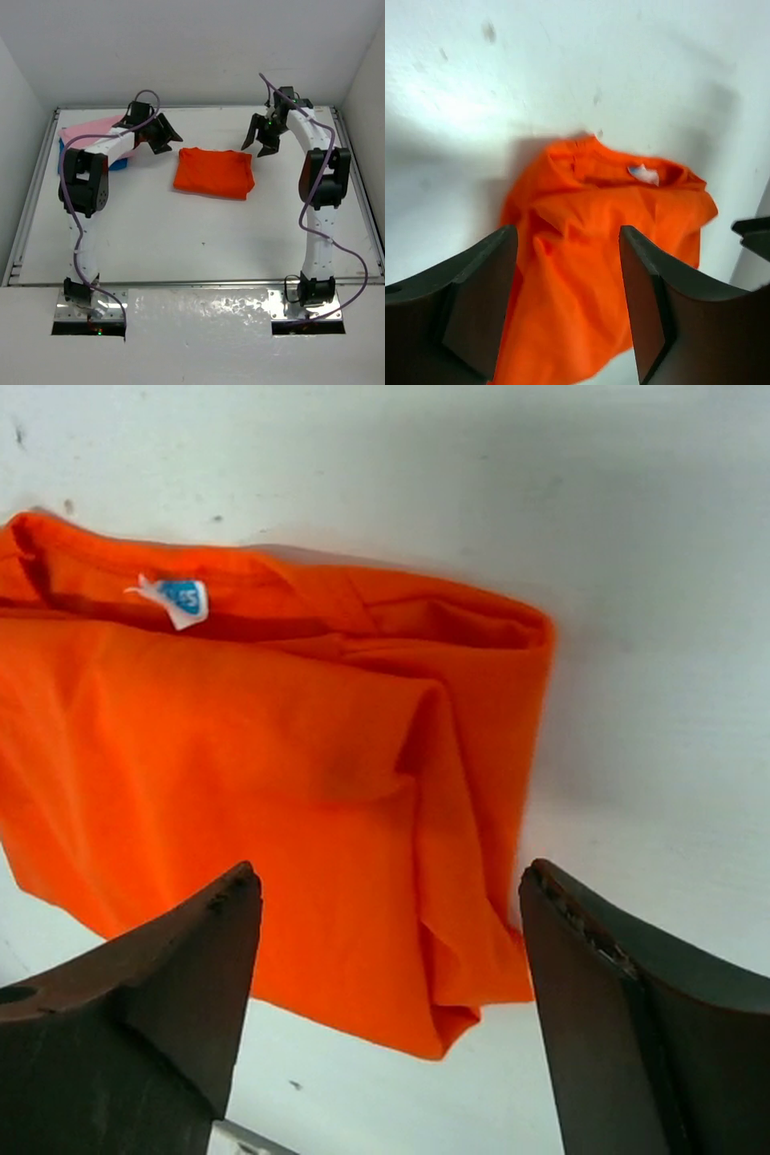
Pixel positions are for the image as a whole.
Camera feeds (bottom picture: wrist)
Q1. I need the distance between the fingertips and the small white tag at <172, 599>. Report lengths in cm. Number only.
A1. 13

